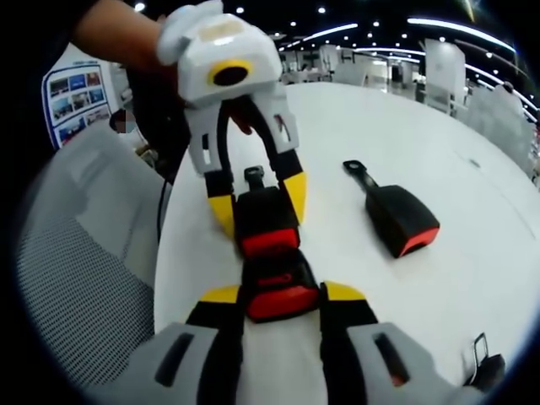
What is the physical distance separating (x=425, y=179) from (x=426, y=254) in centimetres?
13.9

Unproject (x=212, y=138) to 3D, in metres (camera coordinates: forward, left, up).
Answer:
(0.140, 0.056, 0.059)

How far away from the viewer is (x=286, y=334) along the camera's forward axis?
101 millimetres

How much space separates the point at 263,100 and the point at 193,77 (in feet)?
0.22

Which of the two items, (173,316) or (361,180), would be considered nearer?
(173,316)

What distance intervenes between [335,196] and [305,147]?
137 mm

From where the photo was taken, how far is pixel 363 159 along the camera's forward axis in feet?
0.81

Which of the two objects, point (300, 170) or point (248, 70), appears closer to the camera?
point (248, 70)

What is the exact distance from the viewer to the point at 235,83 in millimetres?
103

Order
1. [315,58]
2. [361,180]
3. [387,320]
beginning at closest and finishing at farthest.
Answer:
[387,320] → [361,180] → [315,58]

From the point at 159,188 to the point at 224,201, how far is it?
0.19m

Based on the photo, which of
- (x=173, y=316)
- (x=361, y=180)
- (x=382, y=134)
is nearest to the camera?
(x=173, y=316)

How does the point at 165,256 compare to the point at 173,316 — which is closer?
the point at 173,316

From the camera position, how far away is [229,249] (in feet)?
0.54

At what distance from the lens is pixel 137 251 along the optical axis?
6.55 inches

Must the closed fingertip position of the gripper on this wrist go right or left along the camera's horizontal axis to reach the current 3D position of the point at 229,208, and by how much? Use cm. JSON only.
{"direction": "left", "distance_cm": 4.5}

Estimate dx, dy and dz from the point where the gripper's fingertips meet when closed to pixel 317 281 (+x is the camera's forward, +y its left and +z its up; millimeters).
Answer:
(2, -28, 4)

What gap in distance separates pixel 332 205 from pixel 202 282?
151 millimetres

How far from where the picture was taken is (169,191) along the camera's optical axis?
27.0cm

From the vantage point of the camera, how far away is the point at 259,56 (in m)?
0.08

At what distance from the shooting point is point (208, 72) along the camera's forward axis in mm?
85

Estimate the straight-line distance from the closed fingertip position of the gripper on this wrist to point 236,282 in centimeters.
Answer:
3.9

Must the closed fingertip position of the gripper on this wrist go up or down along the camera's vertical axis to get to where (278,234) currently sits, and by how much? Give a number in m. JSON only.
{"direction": "up", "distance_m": 0.041}

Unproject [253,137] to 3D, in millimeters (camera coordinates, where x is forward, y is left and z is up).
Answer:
(367, 50, 151)

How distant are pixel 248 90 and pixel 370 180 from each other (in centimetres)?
17.2

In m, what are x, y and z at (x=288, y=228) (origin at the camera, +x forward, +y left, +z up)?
(0.135, -0.009, -0.016)

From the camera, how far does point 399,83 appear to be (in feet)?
11.53
